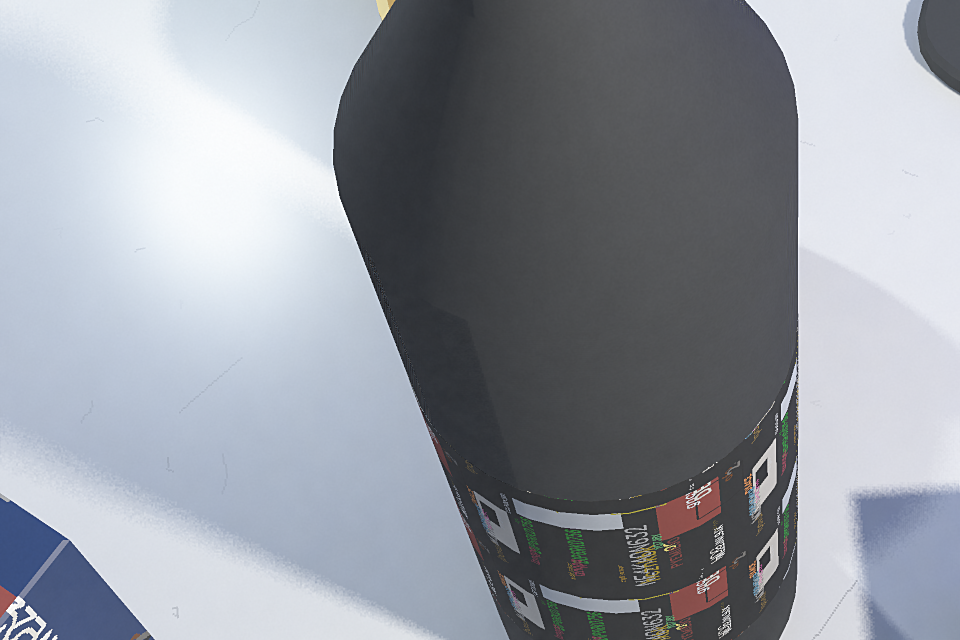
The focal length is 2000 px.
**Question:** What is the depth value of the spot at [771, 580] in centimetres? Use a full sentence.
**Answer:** Measured from the camera, the spot at [771, 580] is 51.5 centimetres away.

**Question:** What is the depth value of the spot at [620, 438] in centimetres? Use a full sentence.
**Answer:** Measured from the camera, the spot at [620, 438] is 39.6 centimetres away.

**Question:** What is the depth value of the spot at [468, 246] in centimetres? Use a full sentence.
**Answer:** Measured from the camera, the spot at [468, 246] is 35.1 centimetres away.

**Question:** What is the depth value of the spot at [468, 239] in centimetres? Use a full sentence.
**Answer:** Measured from the camera, the spot at [468, 239] is 35.0 centimetres away.

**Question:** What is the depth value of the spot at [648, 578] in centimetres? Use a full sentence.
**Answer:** Measured from the camera, the spot at [648, 578] is 46.5 centimetres away.

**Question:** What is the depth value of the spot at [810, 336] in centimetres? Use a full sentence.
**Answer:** Measured from the camera, the spot at [810, 336] is 60.7 centimetres away.

